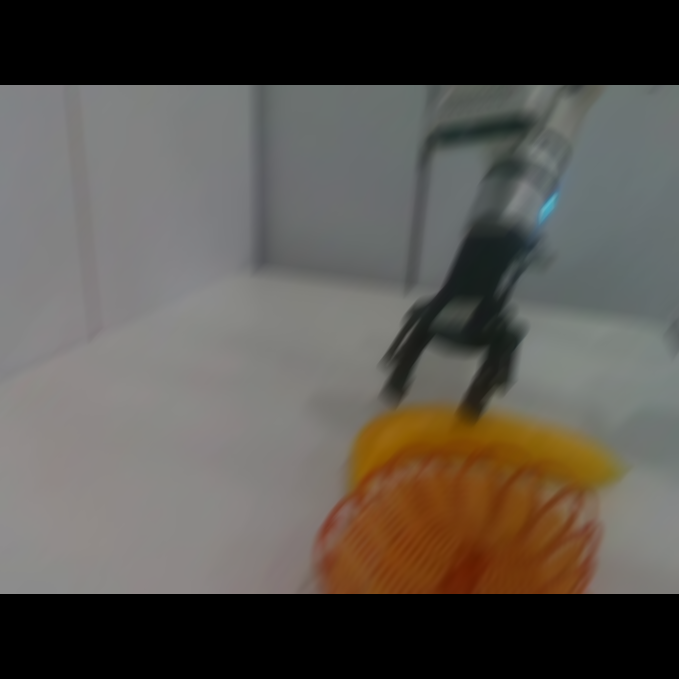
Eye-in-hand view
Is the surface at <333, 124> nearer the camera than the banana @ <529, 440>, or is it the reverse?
banana @ <529, 440>
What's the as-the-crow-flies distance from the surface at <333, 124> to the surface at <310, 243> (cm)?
16.9
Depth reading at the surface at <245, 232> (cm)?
91.8
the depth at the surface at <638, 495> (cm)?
43.7
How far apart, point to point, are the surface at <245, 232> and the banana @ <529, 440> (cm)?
57.9
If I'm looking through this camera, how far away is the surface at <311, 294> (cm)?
84.2
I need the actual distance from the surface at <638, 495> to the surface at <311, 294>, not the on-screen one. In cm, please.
49.5
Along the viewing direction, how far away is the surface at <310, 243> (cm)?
94.7
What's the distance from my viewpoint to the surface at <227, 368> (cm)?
61.0
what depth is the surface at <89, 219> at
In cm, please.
62.3
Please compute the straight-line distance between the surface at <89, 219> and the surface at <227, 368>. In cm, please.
19.4
